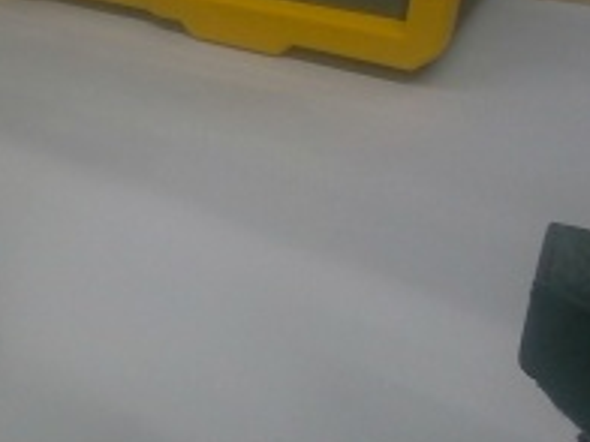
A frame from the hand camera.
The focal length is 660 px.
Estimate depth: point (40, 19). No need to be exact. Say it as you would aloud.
thirty-six centimetres
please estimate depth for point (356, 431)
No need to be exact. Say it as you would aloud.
eighteen centimetres
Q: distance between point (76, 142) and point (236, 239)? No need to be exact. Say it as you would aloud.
nine centimetres
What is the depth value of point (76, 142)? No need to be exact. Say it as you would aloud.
twenty-seven centimetres
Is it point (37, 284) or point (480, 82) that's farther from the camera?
point (480, 82)
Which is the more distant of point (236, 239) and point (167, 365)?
point (236, 239)
